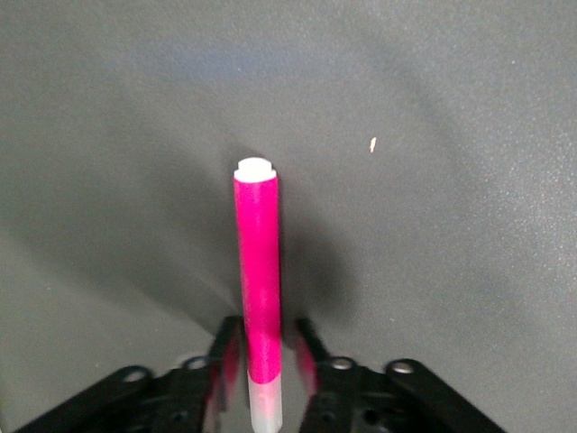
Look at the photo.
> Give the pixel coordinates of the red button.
no red button in this image
> I want to know how far the pink marker is from the camera. Measure in millimetres. Just the number.
132
> How far into the scene is the spot at (25, 127), counting from the camera, in millimetres? Just the number.
139
> I want to know how far the spot at (325, 268) is from the spot at (102, 373). Measure in millimetres. Just the number.
137
